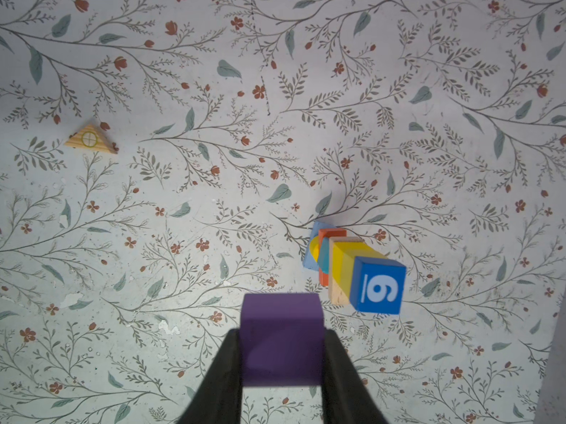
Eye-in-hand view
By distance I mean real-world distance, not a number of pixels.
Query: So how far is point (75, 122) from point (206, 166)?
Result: I'd say 16.7 cm.
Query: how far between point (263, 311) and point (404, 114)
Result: About 33.0 cm, straight-line.
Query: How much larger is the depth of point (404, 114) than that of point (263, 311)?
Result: Looks like 23.4 cm.
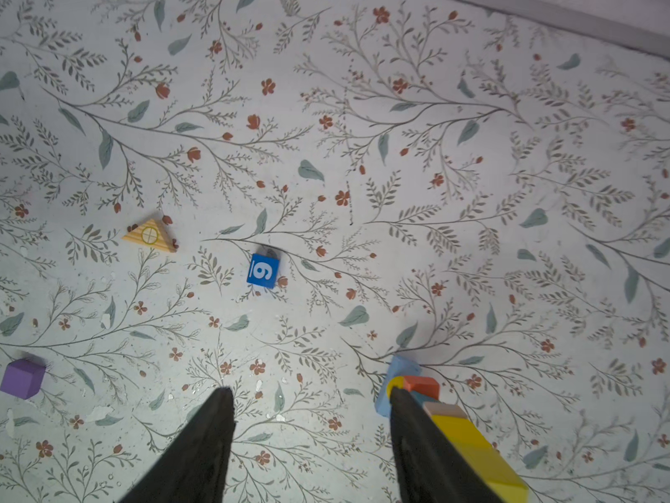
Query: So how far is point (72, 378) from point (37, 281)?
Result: I'd say 10.9 cm.
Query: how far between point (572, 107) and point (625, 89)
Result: About 6.3 cm, straight-line.
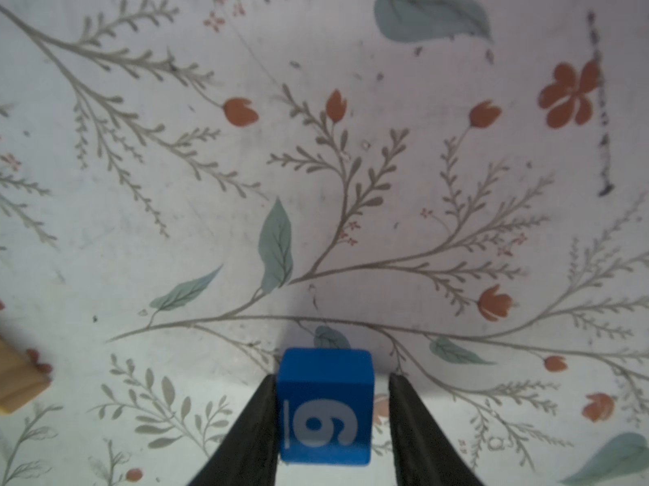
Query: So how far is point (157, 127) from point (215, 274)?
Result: I'd say 4.5 cm.
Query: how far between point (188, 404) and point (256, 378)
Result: About 2.9 cm, straight-line.
